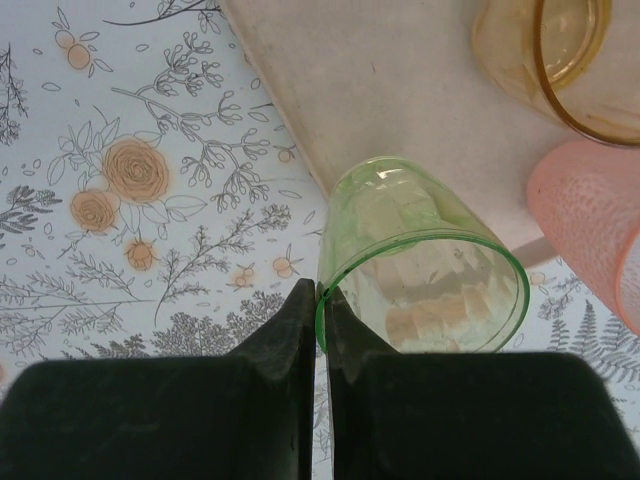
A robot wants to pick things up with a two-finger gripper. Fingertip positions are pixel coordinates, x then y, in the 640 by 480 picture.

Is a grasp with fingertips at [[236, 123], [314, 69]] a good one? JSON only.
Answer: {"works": true}

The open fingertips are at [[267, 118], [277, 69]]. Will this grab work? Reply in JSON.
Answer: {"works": false, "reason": "slips"}

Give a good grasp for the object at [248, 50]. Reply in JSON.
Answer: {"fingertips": [[252, 106], [293, 82]]}

